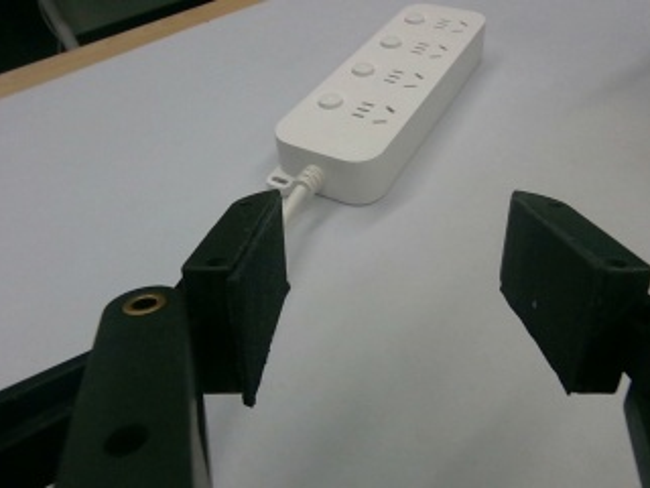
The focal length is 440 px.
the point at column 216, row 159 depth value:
29.5cm.
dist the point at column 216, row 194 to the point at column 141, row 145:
8.5cm.
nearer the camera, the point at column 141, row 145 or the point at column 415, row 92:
The point at column 415, row 92.
